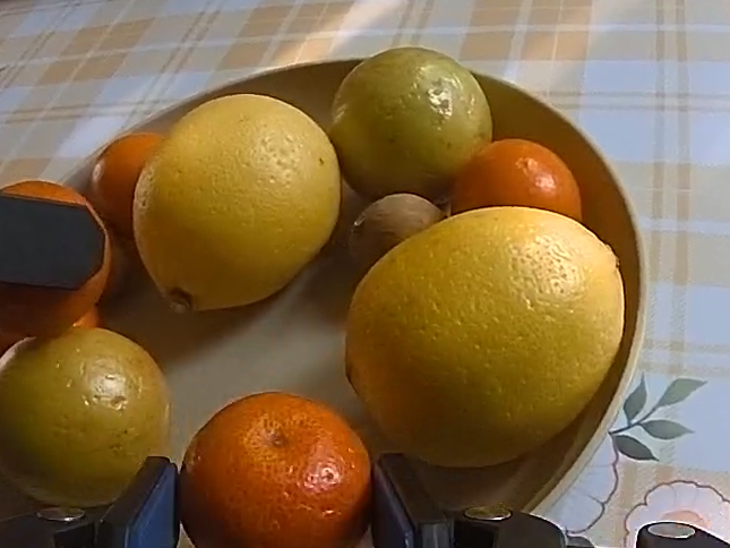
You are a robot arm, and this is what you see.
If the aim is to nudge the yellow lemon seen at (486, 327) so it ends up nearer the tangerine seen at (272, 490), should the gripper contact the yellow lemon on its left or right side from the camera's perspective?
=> right
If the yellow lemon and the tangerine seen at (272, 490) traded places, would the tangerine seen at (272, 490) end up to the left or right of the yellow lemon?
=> right
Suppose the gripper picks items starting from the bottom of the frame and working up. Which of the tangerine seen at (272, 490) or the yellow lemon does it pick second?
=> the yellow lemon
